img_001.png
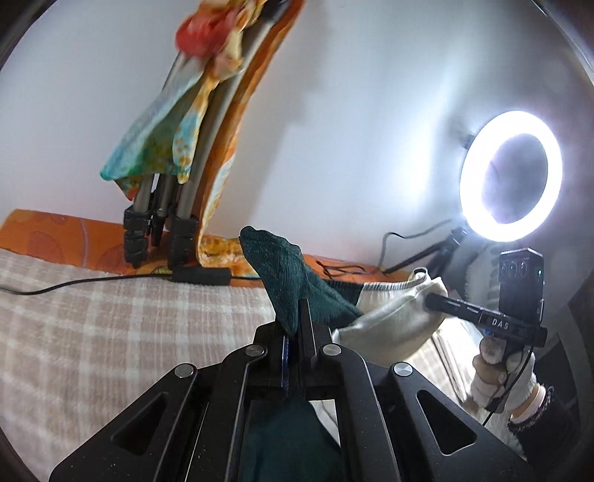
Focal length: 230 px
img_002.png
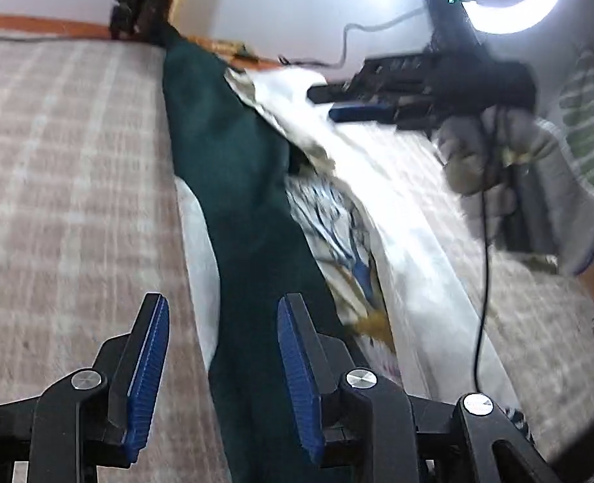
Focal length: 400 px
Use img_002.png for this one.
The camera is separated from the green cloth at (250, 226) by 0.28 m.
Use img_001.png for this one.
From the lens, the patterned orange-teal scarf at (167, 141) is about 0.15 m away.
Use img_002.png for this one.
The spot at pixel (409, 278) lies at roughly 0.32 m from the camera.
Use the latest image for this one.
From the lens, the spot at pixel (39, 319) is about 0.17 m away.
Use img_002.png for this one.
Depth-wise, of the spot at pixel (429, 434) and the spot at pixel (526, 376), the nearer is the spot at pixel (429, 434).
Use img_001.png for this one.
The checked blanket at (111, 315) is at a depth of 0.17 m.
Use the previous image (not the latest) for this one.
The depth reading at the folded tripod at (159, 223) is 0.20 m.
